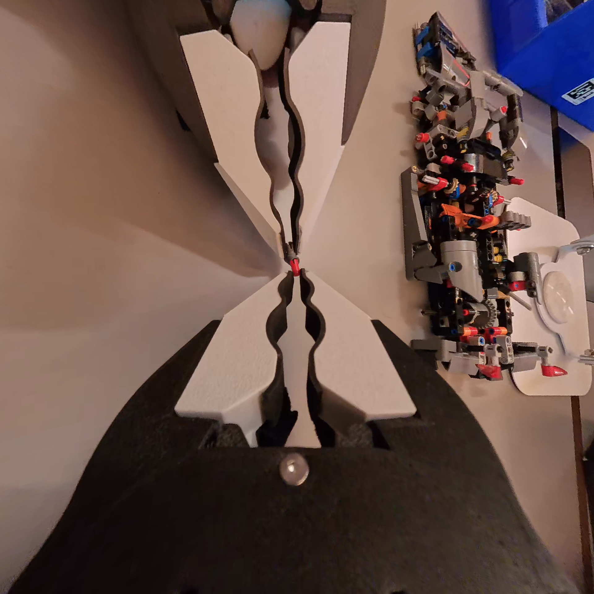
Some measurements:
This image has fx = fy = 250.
[request] How far back from the lens is the blue bin located at (553, 48) in cm?
[reply] 27.8 centimeters
[request] Report the depth value at the spot at pixel (190, 247). Use cm.
[reply] 15.5 centimeters
[request] How far off is the spot at pixel (10, 405) from the spot at pixel (365, 113) in cm?
[reply] 30.9 centimeters
[request] How much distance lies between the blue bin located at (553, 48) and the spot at pixel (366, 329), point to point in cm?
[reply] 43.2 centimeters
[request] depth from camera for the grey connector located at (290, 253)
Use cm.
[reply] 15.7 centimeters
[request] What's the extra depth of the spot at pixel (365, 113) beyond the spot at pixel (10, 405) in cm?
[reply] 10.6 centimeters
[request] Looking at this photo, what's the depth of the spot at pixel (529, 236) in cm?
[reply] 29.7 centimeters
